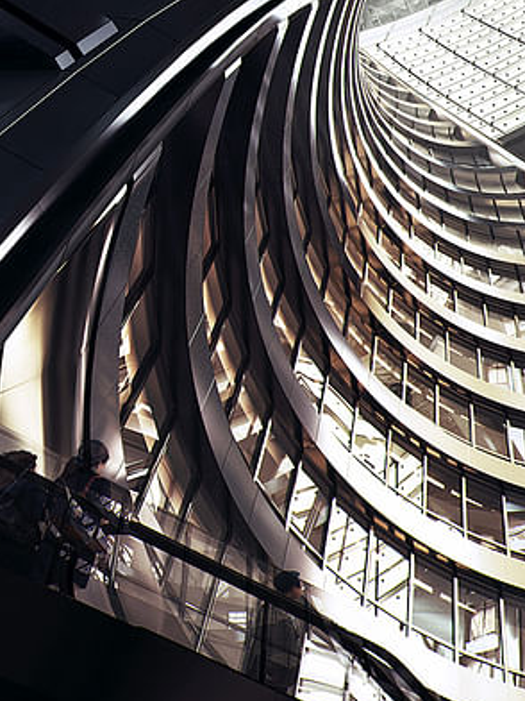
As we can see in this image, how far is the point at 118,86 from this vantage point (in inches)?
294

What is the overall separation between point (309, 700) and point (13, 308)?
300 cm

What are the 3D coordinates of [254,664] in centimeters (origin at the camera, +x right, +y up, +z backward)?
(-5, -187, -661)

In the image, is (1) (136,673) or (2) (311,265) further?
(2) (311,265)

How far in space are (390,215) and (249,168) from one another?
15765 millimetres

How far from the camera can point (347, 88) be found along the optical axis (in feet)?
98.6

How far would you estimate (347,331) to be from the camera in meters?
25.0

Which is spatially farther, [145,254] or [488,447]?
[488,447]

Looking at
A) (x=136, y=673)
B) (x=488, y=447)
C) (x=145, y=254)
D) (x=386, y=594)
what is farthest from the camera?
(x=488, y=447)

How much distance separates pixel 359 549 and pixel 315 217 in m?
7.44

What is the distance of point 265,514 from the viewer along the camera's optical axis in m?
17.2

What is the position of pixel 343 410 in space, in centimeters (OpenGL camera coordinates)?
(166, -122, -2267)

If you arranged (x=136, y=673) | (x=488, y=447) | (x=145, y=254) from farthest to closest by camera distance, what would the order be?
(x=488, y=447), (x=145, y=254), (x=136, y=673)

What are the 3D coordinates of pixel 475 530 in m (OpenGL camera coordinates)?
(4.71, -3.96, -24.31)

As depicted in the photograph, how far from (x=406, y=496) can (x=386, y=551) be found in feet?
6.60

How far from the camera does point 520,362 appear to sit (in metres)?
31.4

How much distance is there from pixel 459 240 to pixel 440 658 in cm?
2009

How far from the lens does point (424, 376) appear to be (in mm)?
27447

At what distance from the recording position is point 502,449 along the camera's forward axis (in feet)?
90.7

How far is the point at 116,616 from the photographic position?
6.08 meters

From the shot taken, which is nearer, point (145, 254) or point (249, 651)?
point (249, 651)

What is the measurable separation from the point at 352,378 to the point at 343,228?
5.32 metres

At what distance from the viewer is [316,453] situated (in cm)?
2034
